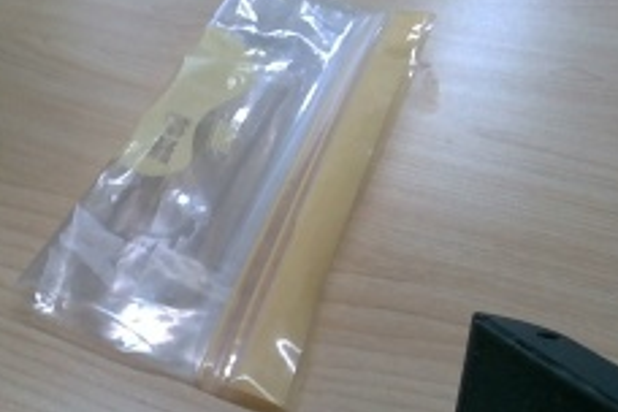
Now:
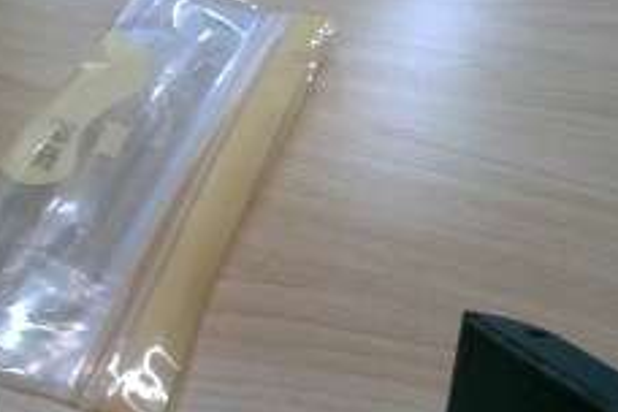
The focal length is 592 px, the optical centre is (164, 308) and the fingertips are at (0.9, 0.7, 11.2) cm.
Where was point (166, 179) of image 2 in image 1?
[275, 174]
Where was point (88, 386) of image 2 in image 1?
[213, 368]
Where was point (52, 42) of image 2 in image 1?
[150, 42]
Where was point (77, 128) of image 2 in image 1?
[190, 122]
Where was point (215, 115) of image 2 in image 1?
[318, 112]
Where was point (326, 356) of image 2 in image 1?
[439, 348]
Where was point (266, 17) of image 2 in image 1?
[362, 16]
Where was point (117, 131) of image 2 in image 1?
[227, 127]
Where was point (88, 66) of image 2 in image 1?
[193, 62]
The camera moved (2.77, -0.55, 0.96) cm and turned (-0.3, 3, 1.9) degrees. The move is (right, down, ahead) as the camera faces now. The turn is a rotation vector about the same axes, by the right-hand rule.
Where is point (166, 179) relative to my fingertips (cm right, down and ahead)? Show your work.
Match in image 1: (275, 174)
Lens distortion: small
With the camera's turn undone = (275, 174) rotated by (0.3, -3, -1.9) degrees = (239, 169)
Parallax in x = 239 − 166 = 73 px
Pixels from centre = 239 − 164 = 75 px
Depth = (focal length × move right − pixels from centre × move ahead) ÷ parallax = (592 × 2.77 − 75 × 0.96) ÷ 73 = (1639.84 − 72) ÷ 73 = 1567.84 ÷ 73 = 21.5 cm
Right of the camera = (x − centre x) × depth ÷ focal length = (166 − 164) × 21.5 ÷ 592 = 0.1 cm
Down from the camera = (y − centre y) × depth ÷ focal length = (179 − 308) × 21.5 ÷ 592 = -4.7 cm
From the fingertips = (right, down, depth) − fingertips = (0.1, -4.7, 21.5) − (0.9, 0.7, 11.2) = (-0.8, -5.4, 10.3) cm
Would closing now pinch that exact spot? no
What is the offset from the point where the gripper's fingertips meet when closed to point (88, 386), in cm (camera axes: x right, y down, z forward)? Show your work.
Match in image 1: (213, 368)
Lens distortion: small
With the camera's turn undone = (213, 368) rotated by (0.3, -3, -1.9) degrees = (184, 364)
Parallax in x = 184 − 88 = 96 px
Pixels from centre = 184 − 164 = 20 px
Depth = (focal length × move right − pixels from centre × move ahead) ÷ parallax = (592 × 2.77 − 20 × 0.96) ÷ 96 = (1639.84 − 19.2) ÷ 96 = 1620.64 ÷ 96 = 16.9 cm
Right of the camera = (x − centre x) × depth ÷ focal length = (88 − 164) × 16.9 ÷ 592 = -2.2 cm
Down from the camera = (y − centre y) × depth ÷ focal length = (386 − 308) × 16.9 ÷ 592 = 2.2 cm
From the fingertips = (right, down, depth) − fingertips = (-2.2, 2.2, 16.9) − (0.9, 0.7, 11.2) = (-3.1, 1.5, 5.7) cm
Would closing now pinch that exact spot? no
